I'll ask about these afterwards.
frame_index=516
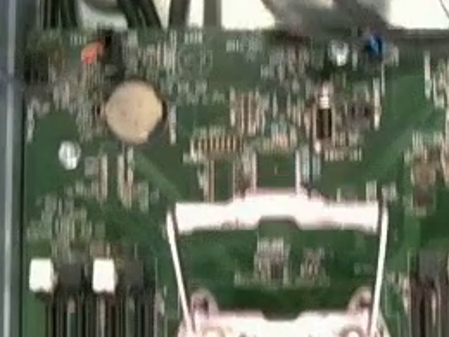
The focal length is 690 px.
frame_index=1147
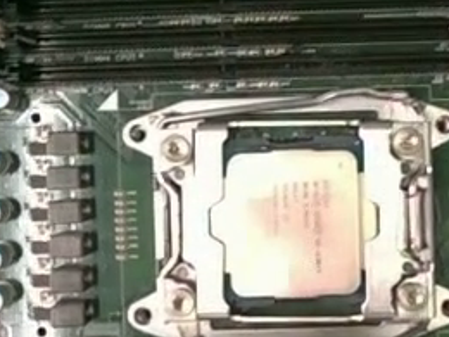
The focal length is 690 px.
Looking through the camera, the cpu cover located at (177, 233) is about 208 millimeters away.
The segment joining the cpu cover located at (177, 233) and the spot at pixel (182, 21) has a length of 65 millimeters.
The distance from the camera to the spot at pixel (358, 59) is 204 millimeters.
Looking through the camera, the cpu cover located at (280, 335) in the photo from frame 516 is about 229 millimeters away.
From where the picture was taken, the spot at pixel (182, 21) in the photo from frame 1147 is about 212 millimeters away.
